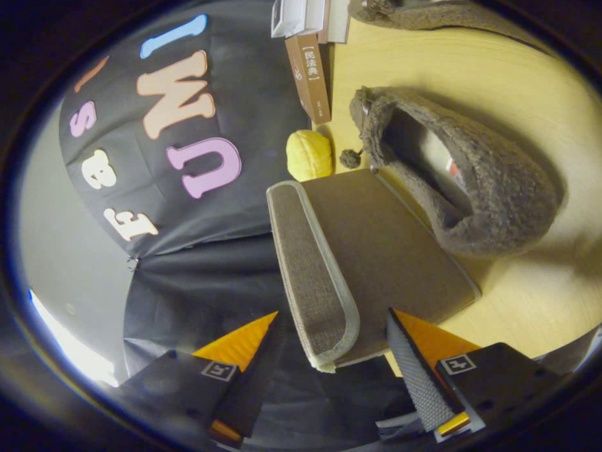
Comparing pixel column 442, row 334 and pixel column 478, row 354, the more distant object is pixel column 442, row 334.
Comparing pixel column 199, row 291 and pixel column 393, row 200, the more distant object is pixel column 199, row 291.
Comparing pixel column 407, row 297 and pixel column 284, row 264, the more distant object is pixel column 284, row 264.
